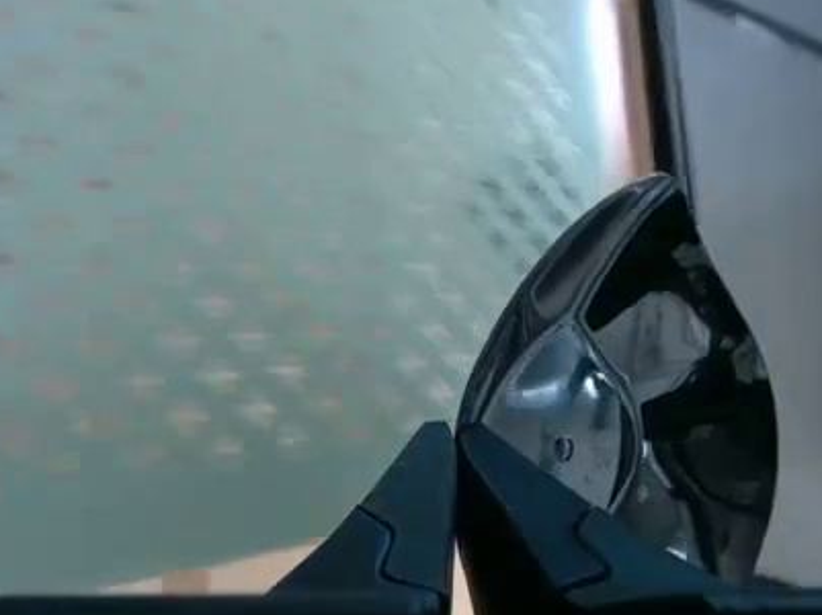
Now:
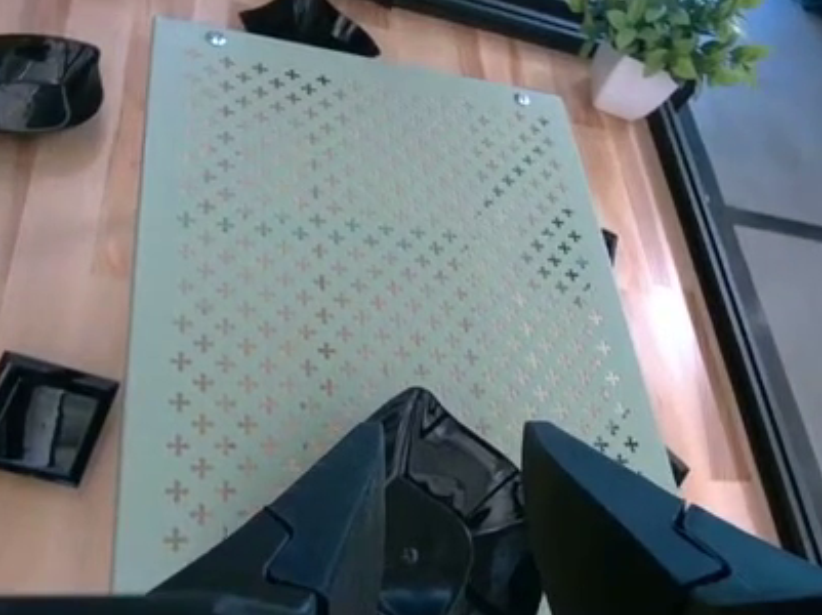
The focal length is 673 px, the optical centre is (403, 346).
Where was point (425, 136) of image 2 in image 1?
out of view
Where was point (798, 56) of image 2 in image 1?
out of view
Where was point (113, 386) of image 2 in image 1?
out of view
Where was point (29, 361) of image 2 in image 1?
out of view
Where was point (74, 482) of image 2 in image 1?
out of view
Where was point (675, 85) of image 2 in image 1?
out of view
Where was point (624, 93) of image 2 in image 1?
out of view
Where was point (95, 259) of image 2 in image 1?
out of view
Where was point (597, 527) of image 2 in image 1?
on the gripper
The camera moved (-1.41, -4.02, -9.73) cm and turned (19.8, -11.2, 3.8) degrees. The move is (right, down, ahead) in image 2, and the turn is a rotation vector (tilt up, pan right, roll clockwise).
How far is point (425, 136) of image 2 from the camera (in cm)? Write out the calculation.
Match in image 1: out of view, so can't triangulate
Depth ≈ 34.4 cm
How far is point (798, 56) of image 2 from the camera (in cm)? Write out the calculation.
Match in image 1: out of view, so can't triangulate
Depth ≈ 280.0 cm
